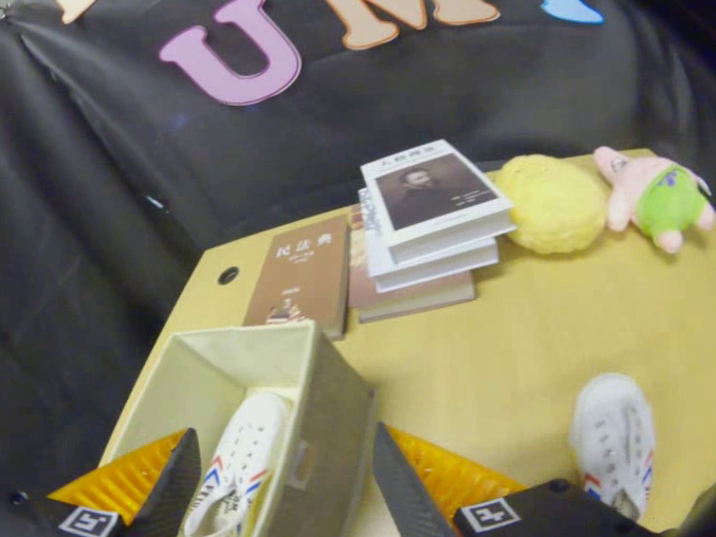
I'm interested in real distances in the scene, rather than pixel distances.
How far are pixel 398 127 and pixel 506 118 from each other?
25.3 cm

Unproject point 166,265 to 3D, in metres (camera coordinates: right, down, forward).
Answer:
(-0.527, -0.019, 0.862)

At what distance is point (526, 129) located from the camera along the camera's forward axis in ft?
2.173

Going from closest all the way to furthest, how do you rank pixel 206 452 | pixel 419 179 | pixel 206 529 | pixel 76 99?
pixel 206 529 < pixel 206 452 < pixel 419 179 < pixel 76 99

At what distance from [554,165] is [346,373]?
446 mm

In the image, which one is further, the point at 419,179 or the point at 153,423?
the point at 419,179

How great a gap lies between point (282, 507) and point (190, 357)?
25.7 centimetres

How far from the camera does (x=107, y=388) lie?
0.625m

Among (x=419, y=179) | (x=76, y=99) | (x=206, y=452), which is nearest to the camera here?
(x=206, y=452)

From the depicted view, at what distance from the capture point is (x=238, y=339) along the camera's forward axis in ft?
1.092

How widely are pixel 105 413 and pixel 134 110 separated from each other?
0.898m

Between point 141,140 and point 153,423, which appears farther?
point 141,140

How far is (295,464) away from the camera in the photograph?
0.684 ft

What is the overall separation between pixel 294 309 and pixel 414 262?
19.5cm

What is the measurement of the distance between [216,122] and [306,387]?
76.8 cm

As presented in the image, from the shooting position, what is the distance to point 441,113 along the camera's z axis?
0.689 meters

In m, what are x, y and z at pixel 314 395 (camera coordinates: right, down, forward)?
(-0.031, 0.114, 0.254)

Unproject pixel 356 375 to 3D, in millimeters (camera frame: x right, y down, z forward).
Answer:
(2, 128, 350)

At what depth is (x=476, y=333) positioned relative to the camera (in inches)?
16.39

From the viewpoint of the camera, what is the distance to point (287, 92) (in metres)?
0.679

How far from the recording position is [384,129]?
2.423ft

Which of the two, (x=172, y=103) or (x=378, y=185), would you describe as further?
(x=172, y=103)

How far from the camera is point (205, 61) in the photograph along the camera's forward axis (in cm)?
60.6
